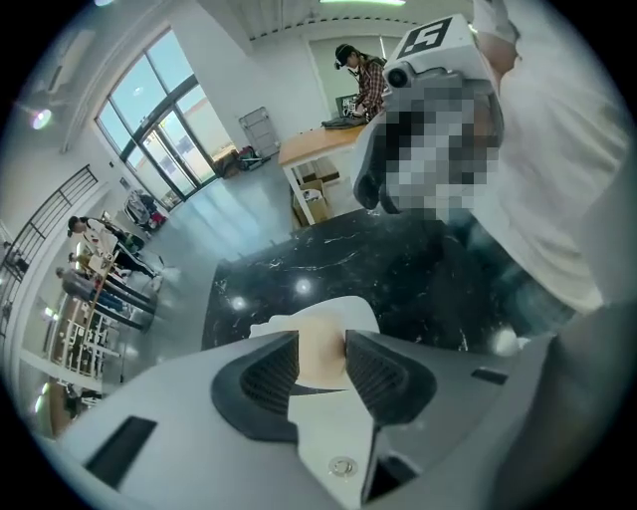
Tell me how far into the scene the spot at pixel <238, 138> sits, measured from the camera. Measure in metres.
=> Around 2.6 metres.
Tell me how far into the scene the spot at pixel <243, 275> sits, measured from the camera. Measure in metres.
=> Around 0.3 metres.
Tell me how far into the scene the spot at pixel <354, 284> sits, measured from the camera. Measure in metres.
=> Around 0.2 metres.
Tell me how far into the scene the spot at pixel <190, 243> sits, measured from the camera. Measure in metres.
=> Around 2.1 metres.
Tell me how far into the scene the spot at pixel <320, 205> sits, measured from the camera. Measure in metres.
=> Around 1.6 metres.
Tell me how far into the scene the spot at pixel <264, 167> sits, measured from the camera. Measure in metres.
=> Around 3.0 metres.
